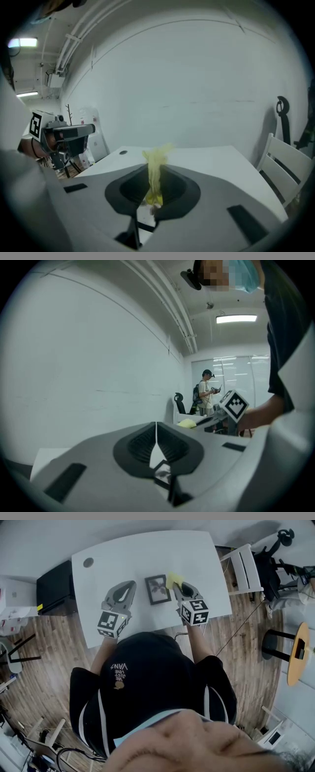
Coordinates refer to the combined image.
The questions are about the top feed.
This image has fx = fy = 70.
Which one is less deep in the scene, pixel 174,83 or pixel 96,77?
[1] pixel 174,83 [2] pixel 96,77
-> 1
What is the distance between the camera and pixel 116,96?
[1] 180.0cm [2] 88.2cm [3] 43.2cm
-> 2
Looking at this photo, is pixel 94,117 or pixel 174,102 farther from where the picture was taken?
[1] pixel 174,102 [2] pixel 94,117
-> 2
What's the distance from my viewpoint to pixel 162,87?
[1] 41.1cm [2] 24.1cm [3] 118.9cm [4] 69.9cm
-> 4
